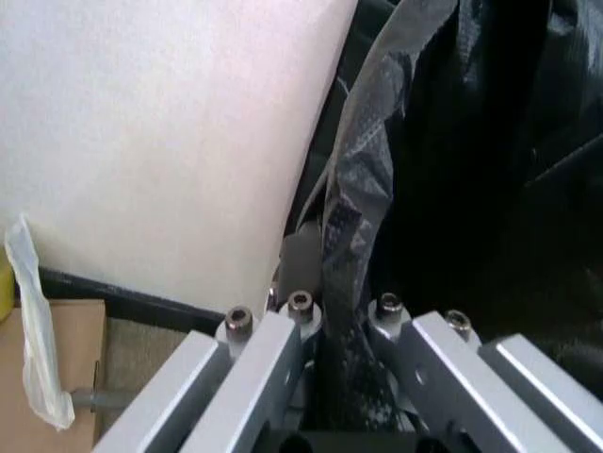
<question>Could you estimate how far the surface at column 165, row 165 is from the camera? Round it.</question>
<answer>The surface at column 165, row 165 sits about 14 inches away.</answer>
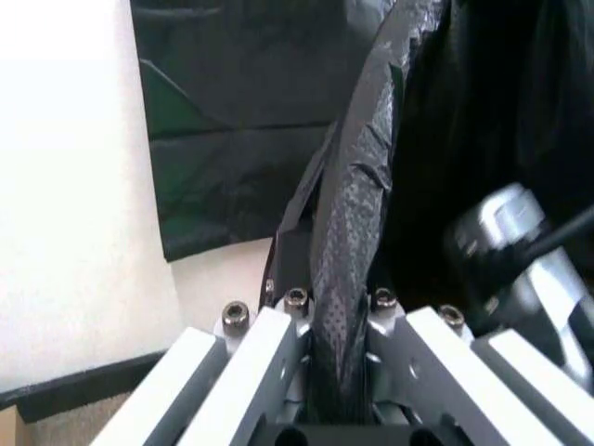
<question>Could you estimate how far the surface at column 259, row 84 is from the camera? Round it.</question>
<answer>The surface at column 259, row 84 sits about 14 inches away.</answer>
